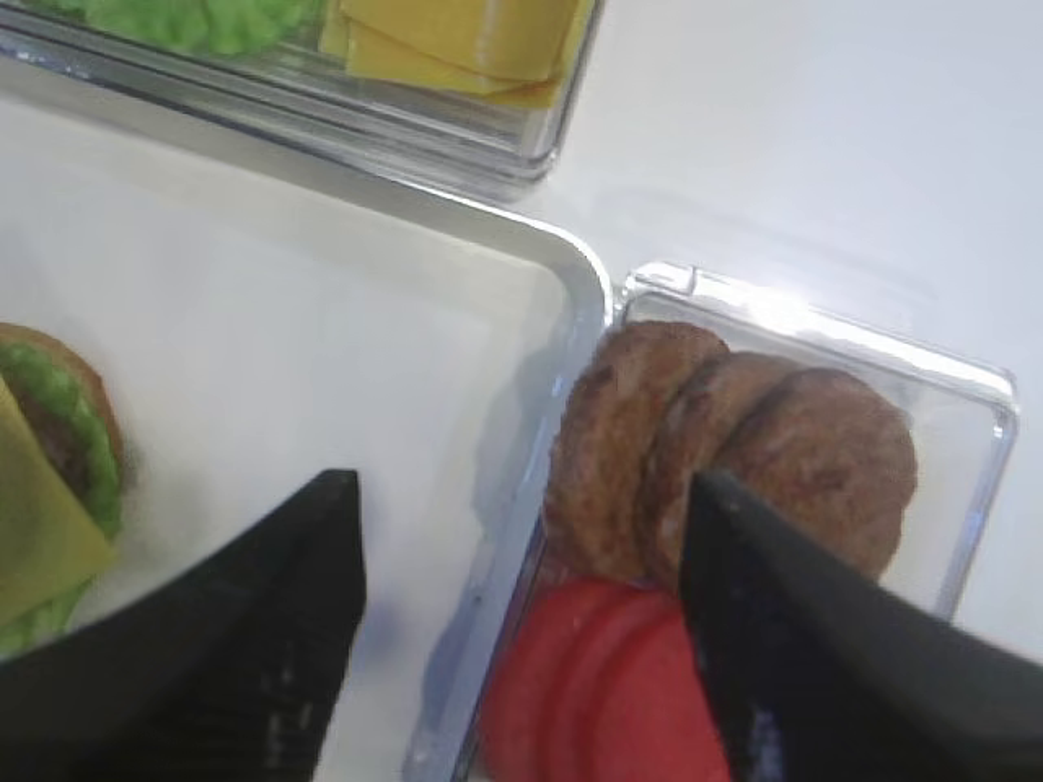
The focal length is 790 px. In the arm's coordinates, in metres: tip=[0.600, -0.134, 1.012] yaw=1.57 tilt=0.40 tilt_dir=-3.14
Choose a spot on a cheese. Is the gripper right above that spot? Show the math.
Cheese: pixel (52, 546)
Spot straight below the gripper: (521, 441)
Error right in the image ≈ -0.149 m
Error up in the image ≈ -0.031 m
Image right, in the arm's axes = (cos(yaw), sin(yaw)) = (cos(1.57), sin(1.57)) = (0.001, 1.000)
Image up, in the arm's axes = (-sin(yaw), cos(yaw)) = (-1.000, 0.001)
Move = error right × image right + error up × image up = -0.149 × (0.001, 1.000) + (-0.031) × (-1.000, 0.001) = (0.031, -0.149) m
Target = tip + move = (0.600, -0.134) + (0.031, -0.149) = (0.631, -0.283) m
Length of the move = √(0.031² + (-0.149)²) = 0.152 m
Lined up (within 0.02 m)? 0.152 ≥ 0.02, so no
